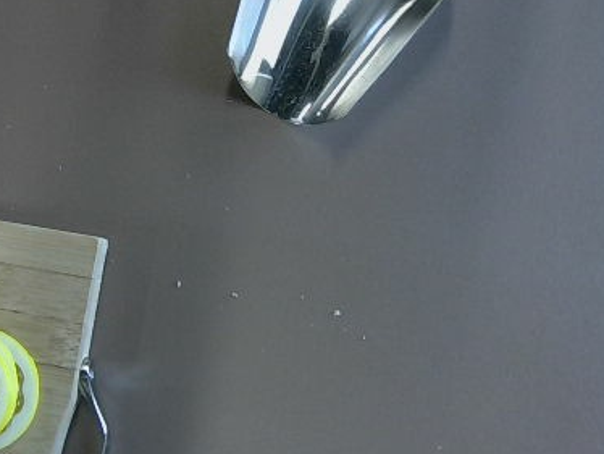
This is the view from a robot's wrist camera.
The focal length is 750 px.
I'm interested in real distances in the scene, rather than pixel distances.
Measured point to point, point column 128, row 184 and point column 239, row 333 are 9.5 cm apart.
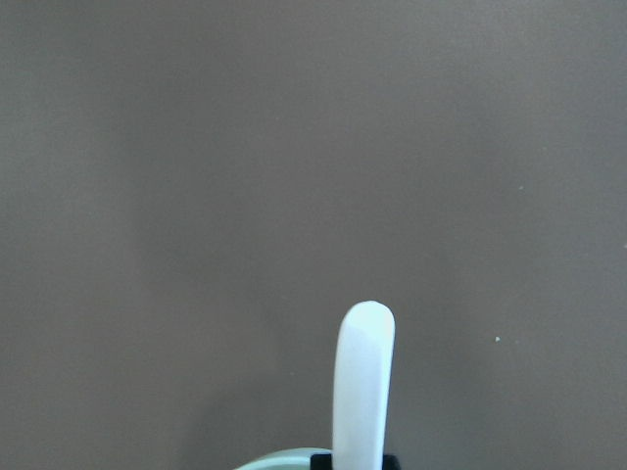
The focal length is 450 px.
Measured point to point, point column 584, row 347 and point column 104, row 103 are 31.8 cm apart.
